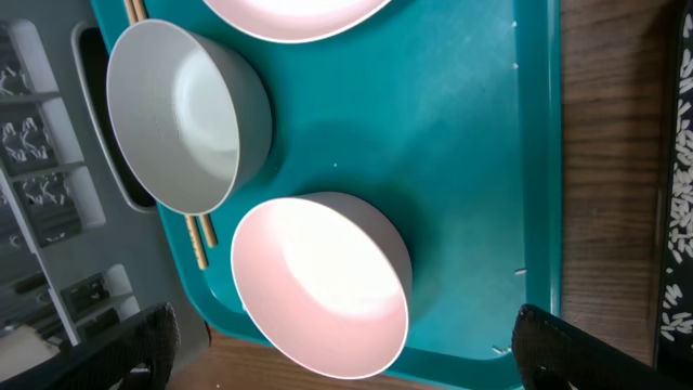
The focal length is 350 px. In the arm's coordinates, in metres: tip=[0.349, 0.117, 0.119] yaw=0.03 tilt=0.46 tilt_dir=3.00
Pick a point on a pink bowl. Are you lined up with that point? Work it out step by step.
Pink bowl: at (321, 265)
Spot straight below the gripper: (440, 188)
Error right in the image ≈ -0.078 m
Error up in the image ≈ -0.072 m
Image right, in the arm's axes = (cos(yaw), sin(yaw)) = (cos(0.03), sin(0.03)) = (1.000, 0.030)
Image up, in the arm's axes = (-sin(yaw), cos(yaw)) = (-0.030, 1.000)
Move = error right · image right + error up · image up = -0.078 · (1.000, 0.030) + (-0.072) · (-0.030, 1.000) = (-0.076, -0.074) m
Goal = tip + move = (0.349, 0.117) + (-0.076, -0.074) = (0.273, 0.043) m
Distance to move = √((-0.076)² + (-0.074)²) = 0.106 m
Lined up (within 0.02 m)? 0.106 ≥ 0.02, so no
